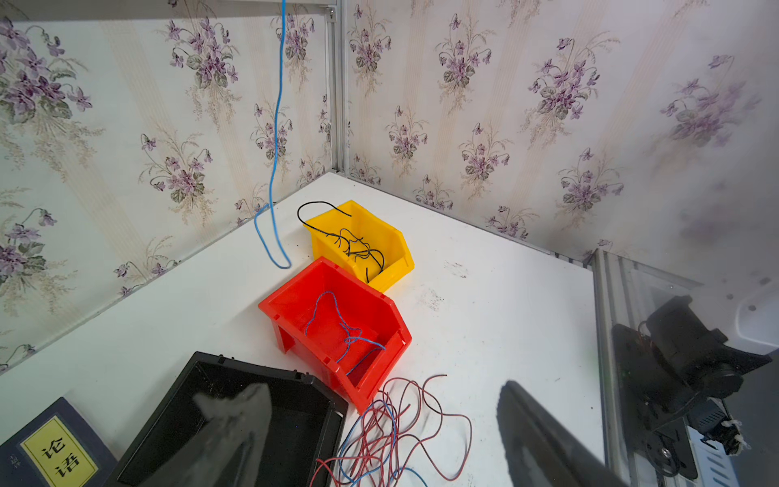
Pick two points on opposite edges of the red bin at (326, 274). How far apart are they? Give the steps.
True span ~ 18.4 cm
Opposite edges: (284, 284), (391, 368)
Span in the image = sqrt((391 - 284)**2 + (368 - 284)**2) = 136 px
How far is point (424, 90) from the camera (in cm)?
67.5
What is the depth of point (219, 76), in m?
0.504
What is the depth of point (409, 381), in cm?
38.3
